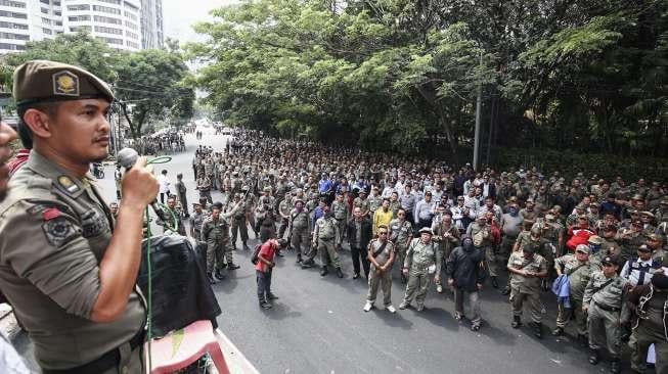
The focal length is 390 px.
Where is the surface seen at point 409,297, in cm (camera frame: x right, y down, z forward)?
(142, 208, 737)

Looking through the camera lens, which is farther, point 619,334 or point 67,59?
point 67,59

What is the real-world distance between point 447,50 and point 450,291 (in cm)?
811

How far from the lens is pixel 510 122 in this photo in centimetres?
1775

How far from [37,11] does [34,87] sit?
88.9 meters

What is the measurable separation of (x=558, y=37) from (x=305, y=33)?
9511 mm

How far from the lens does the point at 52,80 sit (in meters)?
1.22

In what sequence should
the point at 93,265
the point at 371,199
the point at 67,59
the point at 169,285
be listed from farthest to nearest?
the point at 67,59
the point at 371,199
the point at 169,285
the point at 93,265

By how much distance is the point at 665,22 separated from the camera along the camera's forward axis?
38.7ft

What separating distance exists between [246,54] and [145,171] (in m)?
21.0

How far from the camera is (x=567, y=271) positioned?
21.2ft

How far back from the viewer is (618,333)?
5.51 m

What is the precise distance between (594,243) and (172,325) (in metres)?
7.15

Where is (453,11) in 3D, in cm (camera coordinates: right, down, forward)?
(451, -662, 1484)

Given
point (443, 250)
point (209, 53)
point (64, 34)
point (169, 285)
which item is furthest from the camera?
point (64, 34)

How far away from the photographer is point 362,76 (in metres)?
13.5

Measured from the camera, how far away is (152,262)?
234 cm

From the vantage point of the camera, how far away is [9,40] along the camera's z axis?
63438 mm

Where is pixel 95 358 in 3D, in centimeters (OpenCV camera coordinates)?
(-80, 58, 132)

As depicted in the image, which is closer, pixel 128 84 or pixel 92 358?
pixel 92 358

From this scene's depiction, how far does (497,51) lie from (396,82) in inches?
158

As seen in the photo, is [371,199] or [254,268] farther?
[371,199]

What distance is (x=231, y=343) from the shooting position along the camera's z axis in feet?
18.4
